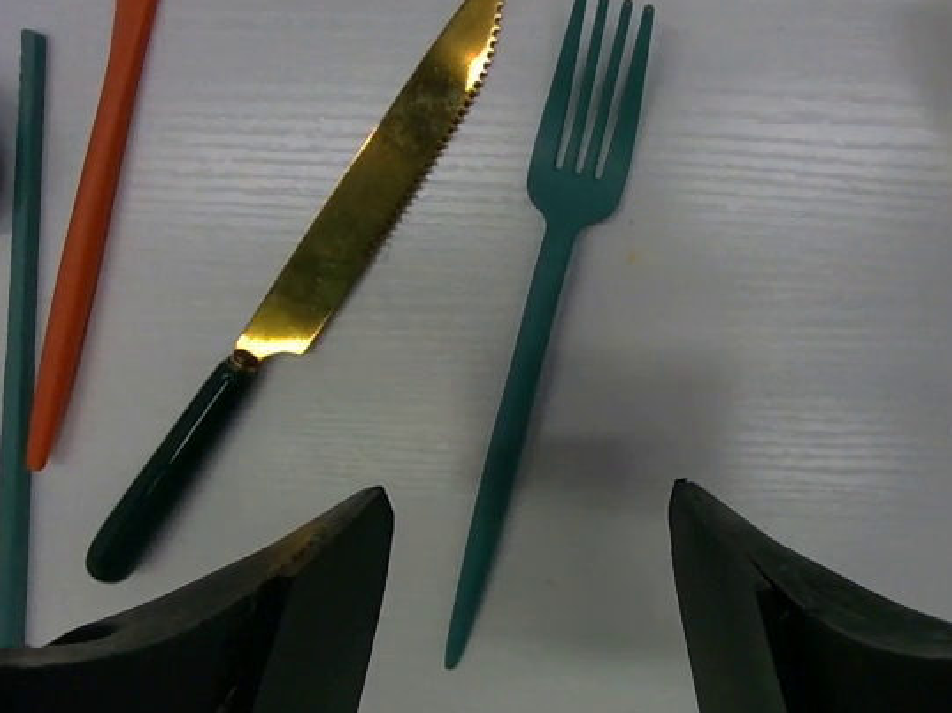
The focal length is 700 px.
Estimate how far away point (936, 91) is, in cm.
15.7
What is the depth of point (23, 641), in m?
0.22
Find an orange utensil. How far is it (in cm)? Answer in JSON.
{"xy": [135, 9], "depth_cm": 16.6}
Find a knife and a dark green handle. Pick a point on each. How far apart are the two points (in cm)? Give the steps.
Knife: at (399, 154), depth: about 16.8 cm
Dark green handle: at (122, 540), depth: about 19.9 cm
Offset across the image: about 13.2 cm
Depth offset = 19.9 - 16.8 = 3.1 cm
Straight-line distance = sqrt(offset across the image^2 + depth offset^2) = sqrt(13.2^2 + 3.1^2) = 13.6 cm
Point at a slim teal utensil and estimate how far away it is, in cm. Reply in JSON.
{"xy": [575, 193], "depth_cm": 16.7}
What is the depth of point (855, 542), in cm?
18.8
